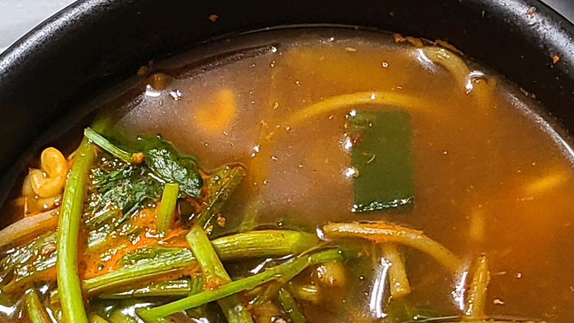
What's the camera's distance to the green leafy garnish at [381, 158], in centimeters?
38.0 cm

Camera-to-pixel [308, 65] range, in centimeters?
39.8 cm

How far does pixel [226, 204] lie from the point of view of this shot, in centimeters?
38.0 cm

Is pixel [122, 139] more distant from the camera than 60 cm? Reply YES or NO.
NO

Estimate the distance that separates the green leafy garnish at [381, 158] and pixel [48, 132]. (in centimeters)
7.4 cm

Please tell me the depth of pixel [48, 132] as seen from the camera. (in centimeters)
39.9 cm

